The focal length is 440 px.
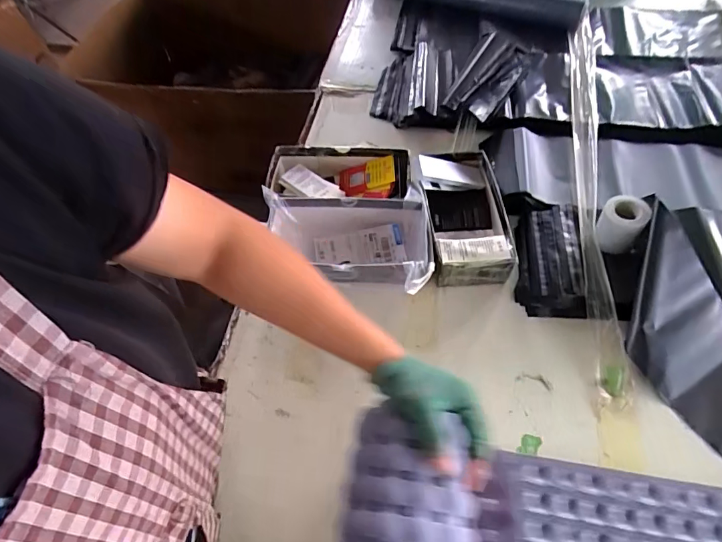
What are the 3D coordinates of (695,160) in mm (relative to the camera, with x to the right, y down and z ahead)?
(505, -167, 664)

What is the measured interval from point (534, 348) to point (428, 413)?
0.243 m

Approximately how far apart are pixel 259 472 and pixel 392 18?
3.214 feet

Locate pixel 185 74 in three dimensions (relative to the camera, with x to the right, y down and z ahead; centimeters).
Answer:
(-55.1, -61.6, 138.2)

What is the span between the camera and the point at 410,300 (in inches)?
23.34

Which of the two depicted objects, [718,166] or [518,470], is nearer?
[518,470]

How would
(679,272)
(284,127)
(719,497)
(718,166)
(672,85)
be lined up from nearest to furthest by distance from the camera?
(719,497) → (679,272) → (718,166) → (672,85) → (284,127)

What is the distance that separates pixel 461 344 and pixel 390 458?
0.703ft

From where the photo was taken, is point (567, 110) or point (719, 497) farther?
point (567, 110)

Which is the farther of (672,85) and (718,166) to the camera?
(672,85)

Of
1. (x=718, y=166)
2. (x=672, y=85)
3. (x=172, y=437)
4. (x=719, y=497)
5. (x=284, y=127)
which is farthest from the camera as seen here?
(x=284, y=127)

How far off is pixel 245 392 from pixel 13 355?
1.202 ft

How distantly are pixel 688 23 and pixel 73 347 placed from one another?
42.55 inches

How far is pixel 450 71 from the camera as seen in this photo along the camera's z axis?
0.848m

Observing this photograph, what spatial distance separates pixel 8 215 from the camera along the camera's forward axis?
0.630 feet

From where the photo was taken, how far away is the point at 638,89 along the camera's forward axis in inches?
28.57

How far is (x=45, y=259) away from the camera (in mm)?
208

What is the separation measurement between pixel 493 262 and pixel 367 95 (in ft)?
1.444

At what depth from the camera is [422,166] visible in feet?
2.119

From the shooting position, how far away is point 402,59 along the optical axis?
838mm

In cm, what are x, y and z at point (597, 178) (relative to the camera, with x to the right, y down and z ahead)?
(35.9, -14.0, 66.9)

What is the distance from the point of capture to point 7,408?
0.196 metres

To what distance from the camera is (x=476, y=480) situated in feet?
1.290
